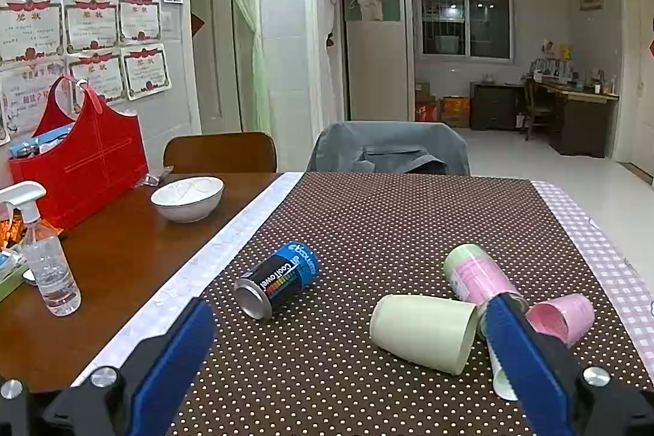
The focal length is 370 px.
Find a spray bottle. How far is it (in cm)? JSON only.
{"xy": [40, 249], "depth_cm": 40.3}
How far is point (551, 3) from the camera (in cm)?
405.2
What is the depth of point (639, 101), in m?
2.961
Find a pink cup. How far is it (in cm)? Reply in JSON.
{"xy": [565, 319], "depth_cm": 33.2}
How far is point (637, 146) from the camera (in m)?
3.092
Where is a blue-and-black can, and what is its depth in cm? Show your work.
Position in the image: (289, 270)
Edges: (262, 262), (291, 297)
Apparent size = sqrt((291 - 262)^2 + (297 - 262)^2) = 45 px
Physical size ≈ 5.8 cm
Depth = focal length * physical size / apparent size = 370 * 5.8 / 45 = 47.7 cm
